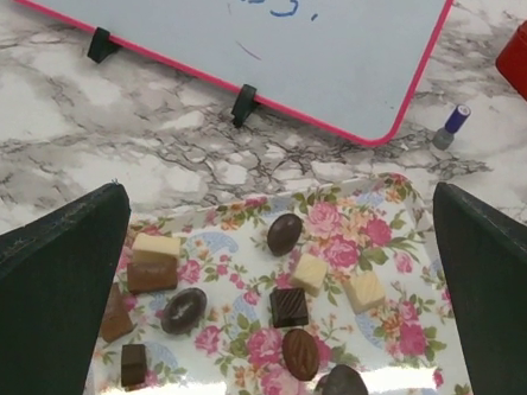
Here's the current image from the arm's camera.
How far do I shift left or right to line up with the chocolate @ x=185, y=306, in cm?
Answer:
7.6 cm to the left
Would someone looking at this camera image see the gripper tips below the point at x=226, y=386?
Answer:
No
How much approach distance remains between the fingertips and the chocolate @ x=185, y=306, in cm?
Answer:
5.7 cm
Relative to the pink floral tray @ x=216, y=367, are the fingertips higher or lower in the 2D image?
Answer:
Higher
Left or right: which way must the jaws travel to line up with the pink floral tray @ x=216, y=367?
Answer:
Left
